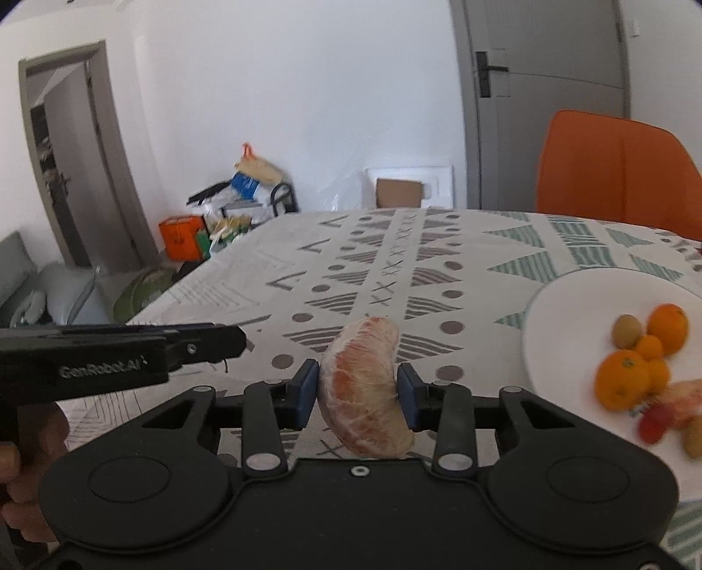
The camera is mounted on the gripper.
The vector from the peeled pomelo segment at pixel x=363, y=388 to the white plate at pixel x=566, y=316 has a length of 176 mm.
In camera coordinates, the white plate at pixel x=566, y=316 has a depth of 203 mm.
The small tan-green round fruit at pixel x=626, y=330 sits 178 mm from the camera.
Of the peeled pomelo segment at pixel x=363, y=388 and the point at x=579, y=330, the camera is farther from the point at x=579, y=330.
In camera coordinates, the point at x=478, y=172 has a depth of 1488 mm.
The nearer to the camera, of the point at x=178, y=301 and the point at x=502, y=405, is the point at x=502, y=405.
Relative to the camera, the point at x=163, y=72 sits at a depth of 1622 mm.
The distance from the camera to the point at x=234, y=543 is 35 mm.
